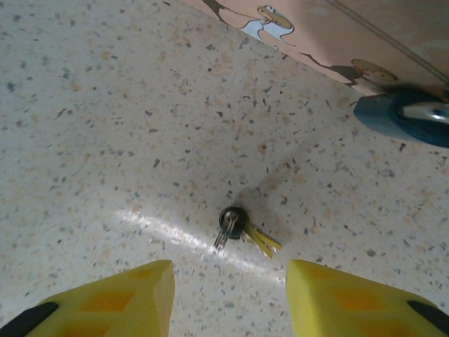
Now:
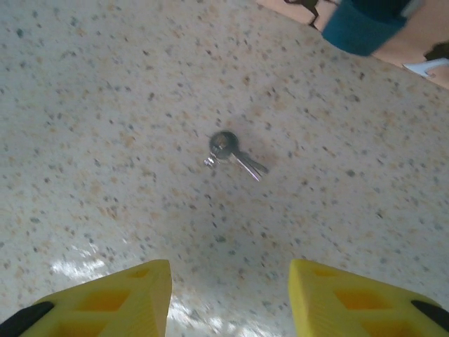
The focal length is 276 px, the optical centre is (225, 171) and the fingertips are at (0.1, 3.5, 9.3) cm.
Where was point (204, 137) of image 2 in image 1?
[213, 209]
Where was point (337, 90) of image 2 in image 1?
[369, 164]
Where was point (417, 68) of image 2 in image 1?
out of view
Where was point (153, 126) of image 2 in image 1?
[160, 194]
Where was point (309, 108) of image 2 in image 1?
[333, 183]
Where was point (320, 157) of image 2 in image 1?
[340, 235]
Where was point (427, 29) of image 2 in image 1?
out of view
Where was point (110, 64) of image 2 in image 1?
[110, 124]
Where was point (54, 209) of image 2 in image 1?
[69, 267]
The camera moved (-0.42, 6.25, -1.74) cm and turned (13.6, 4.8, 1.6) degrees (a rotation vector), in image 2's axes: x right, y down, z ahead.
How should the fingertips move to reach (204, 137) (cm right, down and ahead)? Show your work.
Same point in image 1: (213, 209)
Lens distortion: small
Without the rotation = (213, 209) rotated by (-13.6, -4.8, -1.6) degrees = (190, 281)
Shift in y = 281 - 137 = 144 px
Pixels from centre = 281 - 171 = 110 px
Depth = (focal length · move down - pixels from centre · move ahead) / shift = (276 · 6.25 - 110 · (-1.74)) / 144 = (1725 - (-191.4)) / 144 = 1916.4 / 144 = 13.3 cm
Right of the camera = (x - centre x) · depth / focal length = (204 - 225) · 13.3 / 276 = -1.0 cm
Down from the camera = (y - centre y) · depth / focal length = (137 - 171) · 13.3 / 276 = -1.6 cm
From the fingertips = (right, down, depth) - fingertips = (-1.0, -1.6, 13.3) - (0.1, 3.5, 9.3) = (-1.1, -5.1, 4.0) cm
Between the fingers? no
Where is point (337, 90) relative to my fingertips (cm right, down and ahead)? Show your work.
Same point in image 1: (369, 164)
Lens distortion: small
Without the rotation = (369, 164) rotated by (-13.6, -4.8, -1.6) degrees = (344, 226)
Shift in y = 226 - 90 = 136 px
Pixels from centre = 226 - 171 = 55 px
Depth = (focal length · move down - pixels from centre · move ahead) / shift = (276 · 6.25 - 55 · (-1.74)) / 136 = (1725 - (-95.7)) / 136 = 1820.7 / 136 = 13.4 cm
Right of the camera = (x - centre x) · depth / focal length = (337 - 225) · 13.4 / 276 = 5.4 cm
Down from the camera = (y - centre y) · depth / focal length = (90 - 171) · 13.4 / 276 = -3.9 cm
From the fingertips = (right, down, depth) - fingertips = (5.4, -3.9, 13.4) - (0.1, 3.5, 9.3) = (5.3, -7.4, 4.1) cm
Between the fingers? no
